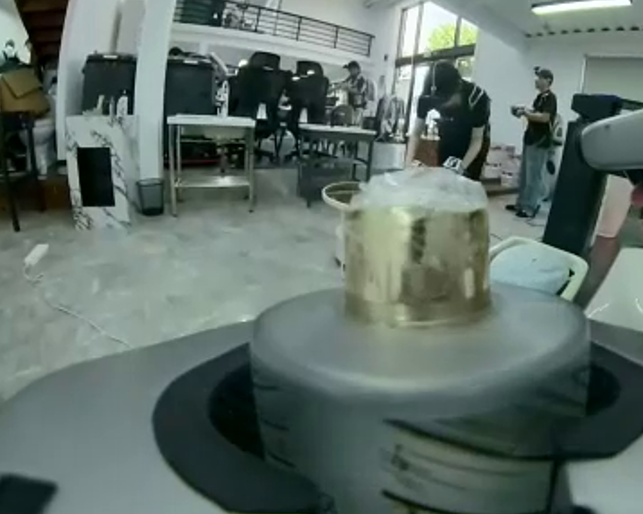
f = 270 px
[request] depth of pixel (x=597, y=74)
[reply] Approx. 228 cm
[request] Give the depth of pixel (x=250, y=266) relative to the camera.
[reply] Approx. 196 cm
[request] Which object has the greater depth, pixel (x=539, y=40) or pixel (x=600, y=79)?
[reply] Pixel (x=539, y=40)
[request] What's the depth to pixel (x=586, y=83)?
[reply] Approx. 252 cm
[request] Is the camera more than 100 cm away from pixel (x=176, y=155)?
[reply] Yes
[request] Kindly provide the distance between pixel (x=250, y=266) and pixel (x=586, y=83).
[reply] Approx. 575 cm
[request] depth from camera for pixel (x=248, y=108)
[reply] Approx. 268 cm
